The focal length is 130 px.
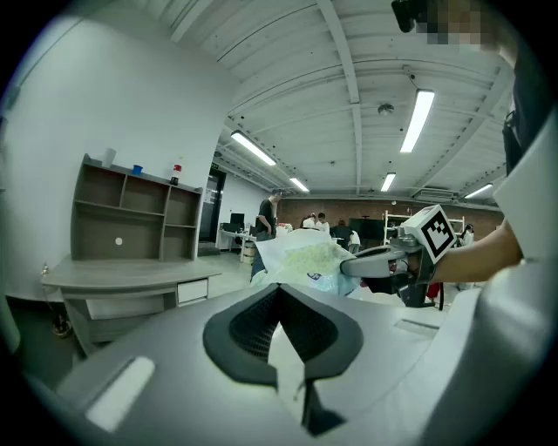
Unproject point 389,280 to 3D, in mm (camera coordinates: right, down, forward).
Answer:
(196, 105, 181)

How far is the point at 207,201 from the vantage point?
150.44 inches

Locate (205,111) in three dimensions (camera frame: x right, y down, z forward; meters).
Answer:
(-0.720, -1.078, 0.966)

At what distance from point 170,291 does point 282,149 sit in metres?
3.258

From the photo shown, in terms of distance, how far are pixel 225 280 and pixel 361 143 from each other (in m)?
3.523

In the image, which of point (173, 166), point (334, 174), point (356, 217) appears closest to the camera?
point (173, 166)

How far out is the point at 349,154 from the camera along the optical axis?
2626mm

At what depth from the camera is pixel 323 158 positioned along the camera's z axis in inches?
119.93

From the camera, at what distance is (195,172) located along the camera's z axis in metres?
1.026

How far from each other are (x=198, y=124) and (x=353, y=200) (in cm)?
529.6

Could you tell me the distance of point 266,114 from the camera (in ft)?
6.215

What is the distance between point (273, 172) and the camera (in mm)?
4288

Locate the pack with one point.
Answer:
(306, 260)

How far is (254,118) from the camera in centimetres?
199.0

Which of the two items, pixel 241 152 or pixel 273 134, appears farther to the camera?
pixel 241 152

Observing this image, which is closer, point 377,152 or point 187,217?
point 187,217

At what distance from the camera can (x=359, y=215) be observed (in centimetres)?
455.0

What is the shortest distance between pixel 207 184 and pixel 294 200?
3.426 metres
